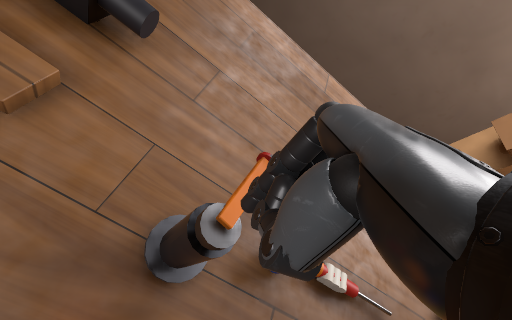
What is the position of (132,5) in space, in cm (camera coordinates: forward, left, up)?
(38.6, 20.4, 25.6)

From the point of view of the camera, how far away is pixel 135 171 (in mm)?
345

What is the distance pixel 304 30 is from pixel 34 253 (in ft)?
6.827

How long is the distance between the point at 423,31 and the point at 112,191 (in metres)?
2.130

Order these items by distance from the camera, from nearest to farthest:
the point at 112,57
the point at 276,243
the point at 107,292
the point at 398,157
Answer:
the point at 398,157
the point at 276,243
the point at 107,292
the point at 112,57

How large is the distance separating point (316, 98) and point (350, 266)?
1.588 feet

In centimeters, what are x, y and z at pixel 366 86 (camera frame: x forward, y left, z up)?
(203.6, -96.4, 64.1)

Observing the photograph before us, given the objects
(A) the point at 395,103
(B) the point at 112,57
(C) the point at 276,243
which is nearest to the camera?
(C) the point at 276,243

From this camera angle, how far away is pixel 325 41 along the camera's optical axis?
74.17 inches

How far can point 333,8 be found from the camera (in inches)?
67.34

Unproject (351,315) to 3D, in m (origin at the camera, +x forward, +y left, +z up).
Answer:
(0.443, -0.181, -0.295)

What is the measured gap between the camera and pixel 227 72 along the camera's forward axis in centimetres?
55.7

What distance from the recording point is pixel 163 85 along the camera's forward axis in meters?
0.440

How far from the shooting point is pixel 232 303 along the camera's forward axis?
1.109 ft

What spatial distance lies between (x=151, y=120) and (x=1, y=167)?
0.615 ft

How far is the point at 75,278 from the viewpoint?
261 millimetres

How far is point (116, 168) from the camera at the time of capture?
33.3 centimetres

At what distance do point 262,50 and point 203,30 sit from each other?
0.185 m

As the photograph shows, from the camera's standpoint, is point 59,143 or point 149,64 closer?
point 59,143

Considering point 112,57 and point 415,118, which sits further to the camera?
point 415,118

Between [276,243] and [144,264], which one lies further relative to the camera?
[144,264]

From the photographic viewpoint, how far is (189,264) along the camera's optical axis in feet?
0.891

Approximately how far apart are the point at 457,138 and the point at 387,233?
2729 mm
